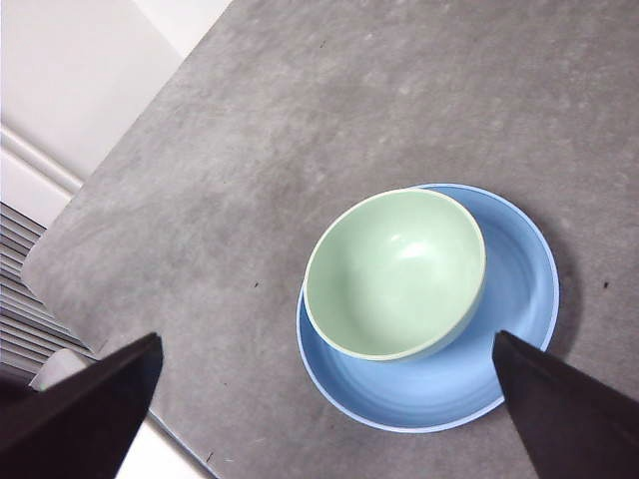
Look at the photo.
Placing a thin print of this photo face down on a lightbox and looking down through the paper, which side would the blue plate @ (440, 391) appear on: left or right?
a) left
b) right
a
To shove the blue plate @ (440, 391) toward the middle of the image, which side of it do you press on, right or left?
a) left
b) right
b
